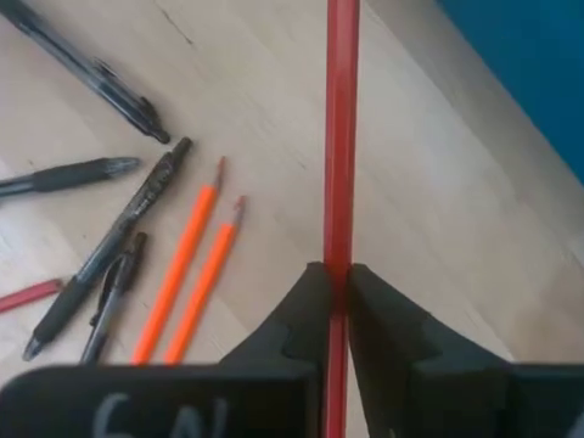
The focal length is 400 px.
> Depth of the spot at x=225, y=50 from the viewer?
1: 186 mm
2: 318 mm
1
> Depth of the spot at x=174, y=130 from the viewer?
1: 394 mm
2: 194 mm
2
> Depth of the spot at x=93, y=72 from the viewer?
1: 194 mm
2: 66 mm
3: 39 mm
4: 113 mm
1
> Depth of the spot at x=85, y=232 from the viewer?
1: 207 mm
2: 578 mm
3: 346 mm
1
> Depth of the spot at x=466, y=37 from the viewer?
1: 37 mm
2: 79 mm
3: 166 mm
3
